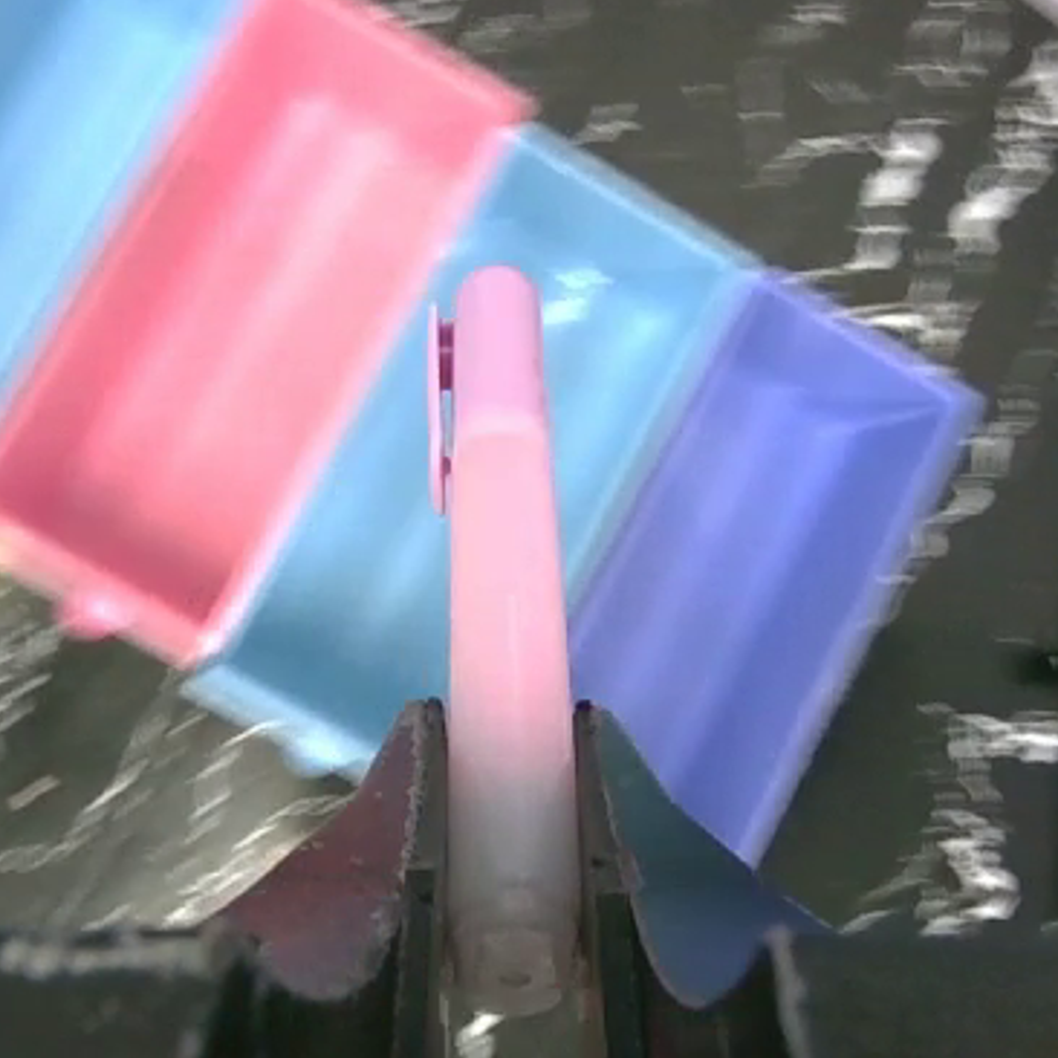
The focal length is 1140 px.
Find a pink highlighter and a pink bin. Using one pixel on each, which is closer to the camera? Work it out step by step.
Pink highlighter: pixel (510, 906), depth ≈ 10.7 cm
Pink bin: pixel (177, 420), depth ≈ 35.0 cm
Comparison: 10.7 < 35.0
Closer: pink highlighter
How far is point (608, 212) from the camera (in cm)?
31.6
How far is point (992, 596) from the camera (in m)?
0.39
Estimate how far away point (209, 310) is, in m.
0.35
